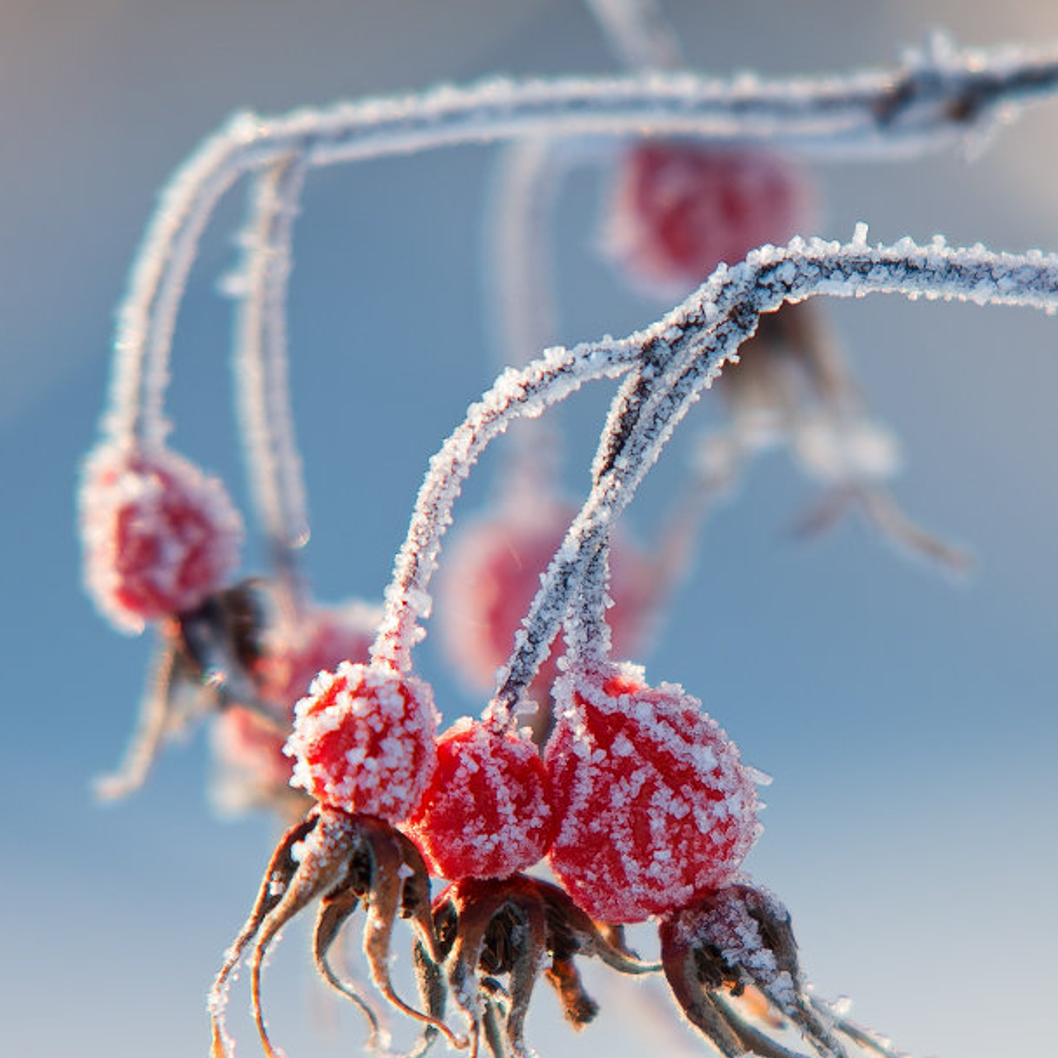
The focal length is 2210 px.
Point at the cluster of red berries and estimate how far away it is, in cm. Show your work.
Pixel: (534, 804)
Edges: (290, 741), (755, 828)
Span in pixels = sqrt((755 - 290)**2 + (828 - 741)**2) = 473 px
Actual span ~ 2.4 cm
Depth = focal length * actual span / span in pixels = 2210 * 2.4 / 473 = 11.2 cm
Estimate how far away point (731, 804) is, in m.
0.11
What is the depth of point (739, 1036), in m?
0.11
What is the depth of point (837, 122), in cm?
13.9
